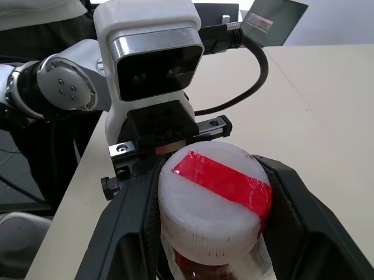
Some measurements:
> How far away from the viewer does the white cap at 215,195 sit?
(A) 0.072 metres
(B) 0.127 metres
(A) 0.072 metres
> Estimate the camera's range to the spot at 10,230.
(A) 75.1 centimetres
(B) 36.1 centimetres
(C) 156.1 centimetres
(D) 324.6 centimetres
(B) 36.1 centimetres
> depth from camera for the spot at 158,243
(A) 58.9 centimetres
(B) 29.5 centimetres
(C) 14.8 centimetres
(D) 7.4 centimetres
(D) 7.4 centimetres
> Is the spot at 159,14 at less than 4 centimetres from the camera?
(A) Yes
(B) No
(B) No
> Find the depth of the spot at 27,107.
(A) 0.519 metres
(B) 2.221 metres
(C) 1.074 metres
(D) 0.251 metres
(D) 0.251 metres
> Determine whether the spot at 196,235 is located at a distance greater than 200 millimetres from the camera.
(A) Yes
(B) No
(B) No
